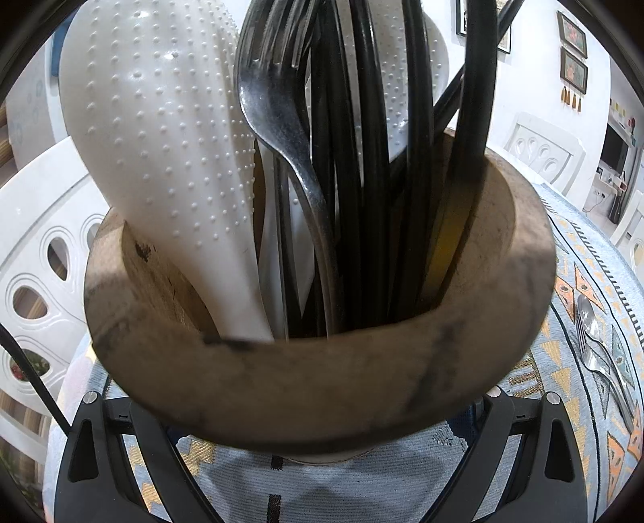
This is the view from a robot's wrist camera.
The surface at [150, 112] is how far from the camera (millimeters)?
The depth is 44 mm.

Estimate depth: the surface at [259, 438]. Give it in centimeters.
Around 2.8 cm.

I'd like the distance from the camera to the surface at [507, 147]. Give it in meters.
I'd estimate 0.634 m.

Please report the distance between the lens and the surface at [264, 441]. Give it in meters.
The surface at [264, 441] sits about 0.028 m away.

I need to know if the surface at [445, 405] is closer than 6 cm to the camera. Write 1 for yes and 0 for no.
1

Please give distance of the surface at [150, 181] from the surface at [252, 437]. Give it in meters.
It's about 0.067 m.

